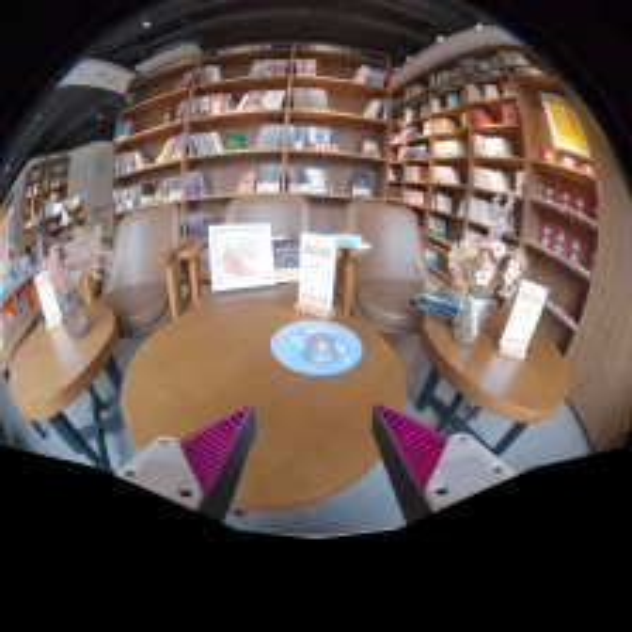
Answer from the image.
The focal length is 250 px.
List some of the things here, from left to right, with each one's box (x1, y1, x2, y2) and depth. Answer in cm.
1. brown leather chair: [99, 206, 189, 339], 99.6 cm
2. round wooden side table: [121, 299, 406, 511], 33.5 cm
3. white framed picture: [209, 223, 276, 291], 102.2 cm
4. brown leather chair: [223, 192, 310, 237], 116.6 cm
5. book: [226, 135, 245, 150], 169.6 cm
6. book: [237, 169, 257, 192], 192.2 cm
7. round blue placemat: [271, 322, 364, 375], 50.8 cm
8. white sign stand: [296, 231, 336, 319], 61.4 cm
9. brown leather chair: [347, 200, 429, 333], 127.9 cm
10. book: [353, 172, 372, 198], 195.5 cm
11. glass vase: [451, 291, 488, 347], 55.8 cm
12. white sign stand: [499, 279, 547, 358], 49.5 cm

